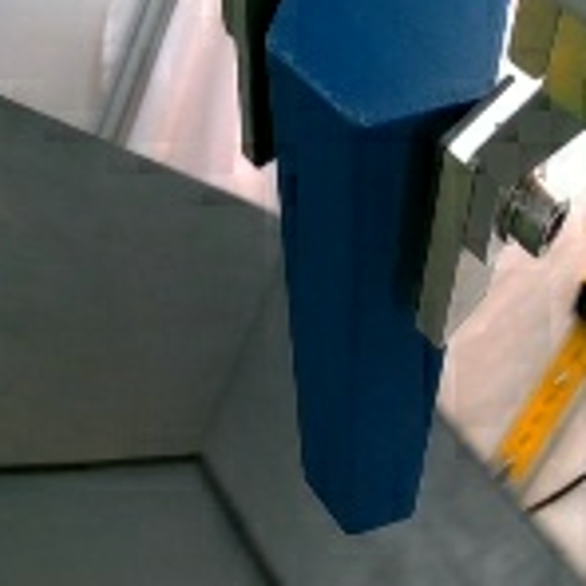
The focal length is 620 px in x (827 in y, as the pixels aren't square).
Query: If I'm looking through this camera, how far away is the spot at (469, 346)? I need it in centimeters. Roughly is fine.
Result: about 68 centimeters
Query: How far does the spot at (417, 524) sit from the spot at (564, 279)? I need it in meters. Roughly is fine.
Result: about 0.25 meters
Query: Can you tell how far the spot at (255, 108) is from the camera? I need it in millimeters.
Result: about 144 millimeters
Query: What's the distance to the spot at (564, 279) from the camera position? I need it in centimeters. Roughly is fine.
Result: about 63 centimeters
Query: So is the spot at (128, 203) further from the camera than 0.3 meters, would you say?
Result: yes
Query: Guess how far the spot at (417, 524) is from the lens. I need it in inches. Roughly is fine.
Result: about 21 inches
